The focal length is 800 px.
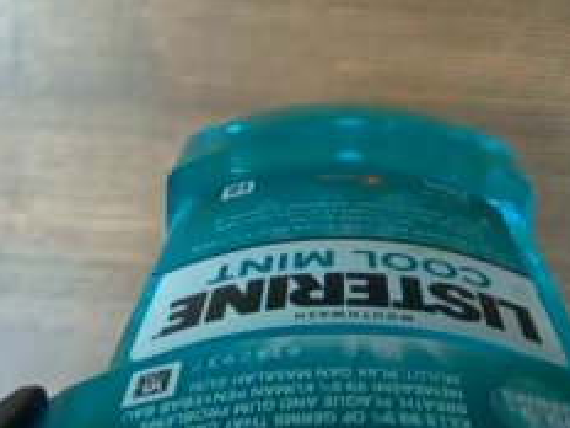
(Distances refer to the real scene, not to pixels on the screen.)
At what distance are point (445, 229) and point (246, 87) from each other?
0.14 m

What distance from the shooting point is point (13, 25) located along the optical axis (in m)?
0.25

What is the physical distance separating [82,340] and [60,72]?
9.2 cm

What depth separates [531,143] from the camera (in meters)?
0.25

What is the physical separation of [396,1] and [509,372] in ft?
0.57

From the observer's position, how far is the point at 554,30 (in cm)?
24.2

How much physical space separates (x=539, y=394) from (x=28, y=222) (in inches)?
8.50

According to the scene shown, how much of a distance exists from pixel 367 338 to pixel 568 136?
183mm

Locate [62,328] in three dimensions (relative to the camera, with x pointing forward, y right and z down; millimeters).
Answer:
(284, -74, 38)

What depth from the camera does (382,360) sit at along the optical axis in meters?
0.09

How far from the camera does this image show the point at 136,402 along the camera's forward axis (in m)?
0.09

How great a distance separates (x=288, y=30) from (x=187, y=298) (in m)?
0.16

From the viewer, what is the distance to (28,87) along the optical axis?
25.9 centimetres

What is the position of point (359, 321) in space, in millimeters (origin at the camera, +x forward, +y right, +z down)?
(97, 9, 13)

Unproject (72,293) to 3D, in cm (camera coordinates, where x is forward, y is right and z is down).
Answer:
(28.0, -7.0, 2.6)

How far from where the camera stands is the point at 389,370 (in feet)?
0.29

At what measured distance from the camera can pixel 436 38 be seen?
24.5 centimetres

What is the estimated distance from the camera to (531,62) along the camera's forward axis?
245 mm
